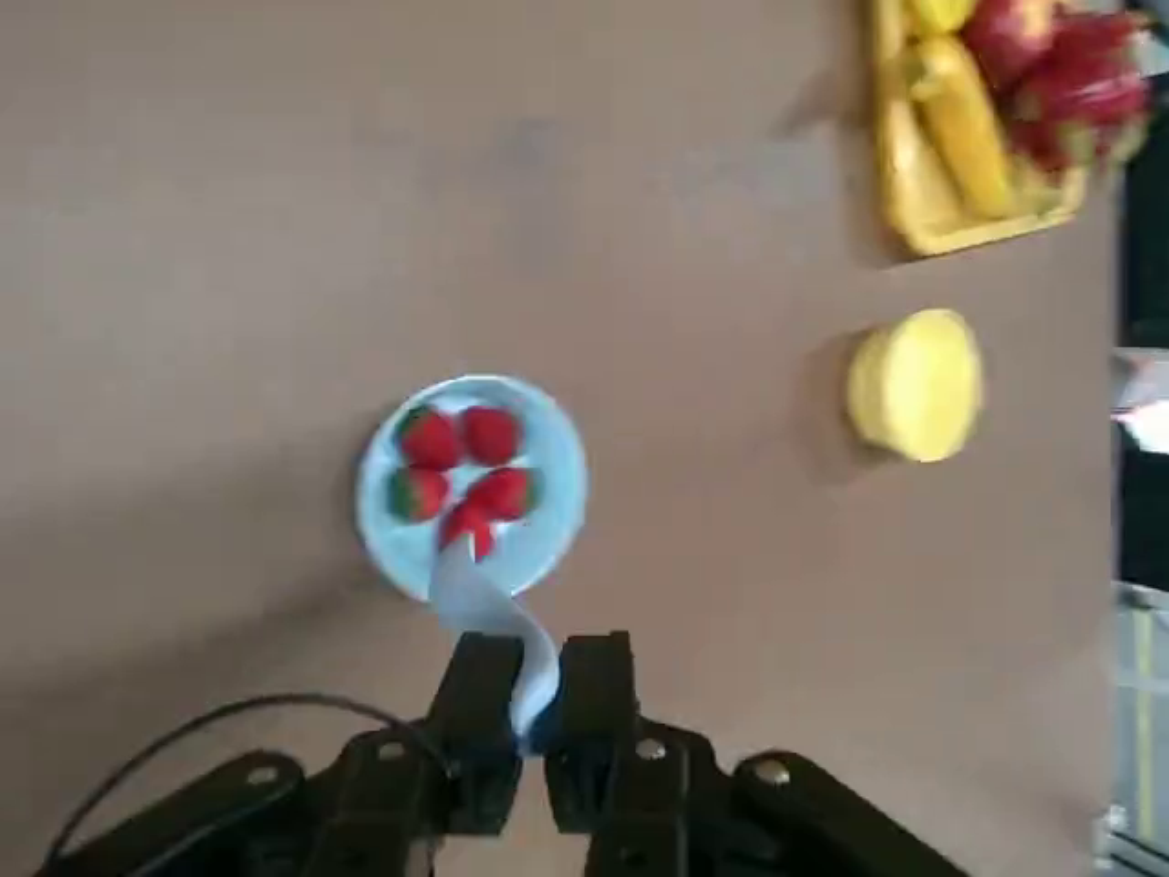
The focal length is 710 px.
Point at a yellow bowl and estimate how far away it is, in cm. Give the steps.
Location: (914, 382)
Opposite edges: (913, 313), (913, 461)
Span in pixels = 461 - 313 = 148 px
Actual span ≈ 11.2 cm
Distance = focal length × actual span / span in pixels = 710 × 11.2 / 148 = 53.7 cm
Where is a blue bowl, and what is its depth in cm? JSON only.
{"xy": [475, 483], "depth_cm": 38.6}
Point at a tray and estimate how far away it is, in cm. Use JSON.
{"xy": [910, 174], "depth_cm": 53.7}
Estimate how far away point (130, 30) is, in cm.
30.6
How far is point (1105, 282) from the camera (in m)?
0.768
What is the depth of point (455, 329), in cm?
39.4
